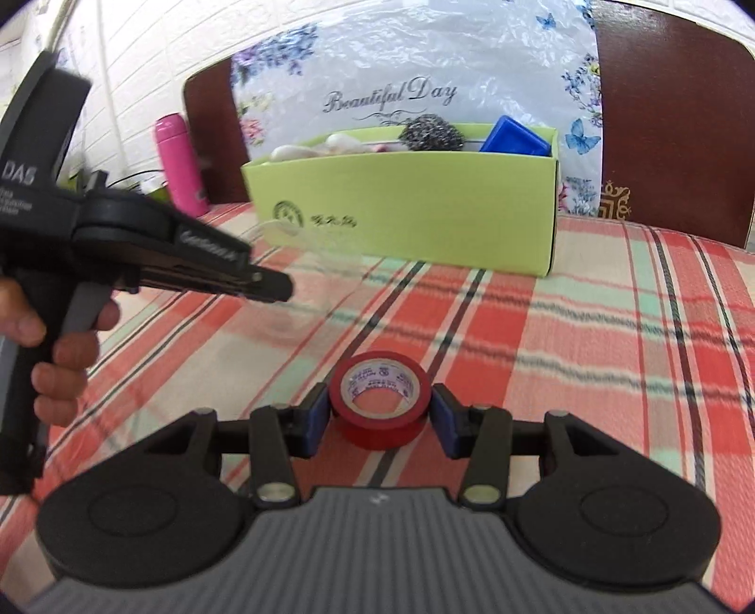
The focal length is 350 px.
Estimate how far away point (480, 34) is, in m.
0.268
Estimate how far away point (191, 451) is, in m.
0.067
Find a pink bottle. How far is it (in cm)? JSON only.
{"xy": [171, 135], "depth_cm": 46.5}
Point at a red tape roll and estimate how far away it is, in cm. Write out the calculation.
Position in the image: (394, 371)
Edge pixels: (331, 400), (429, 400)
Size in pixels = 429 - 331 = 98 px
True size ≈ 3.4 cm
Depth = focal length · true size / size in pixels = 350 · 3.4 / 98 = 12.1 cm
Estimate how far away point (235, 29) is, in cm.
38.9
